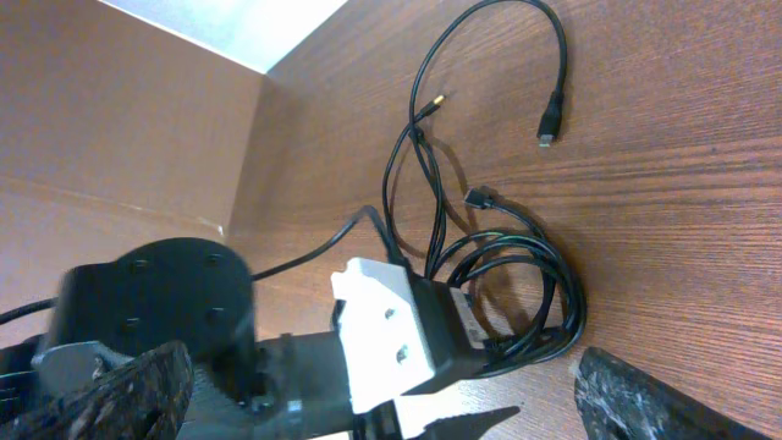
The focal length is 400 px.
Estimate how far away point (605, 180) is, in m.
0.277
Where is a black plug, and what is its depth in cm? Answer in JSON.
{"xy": [552, 115], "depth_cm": 31.3}
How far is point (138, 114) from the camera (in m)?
0.848
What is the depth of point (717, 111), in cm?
23.4
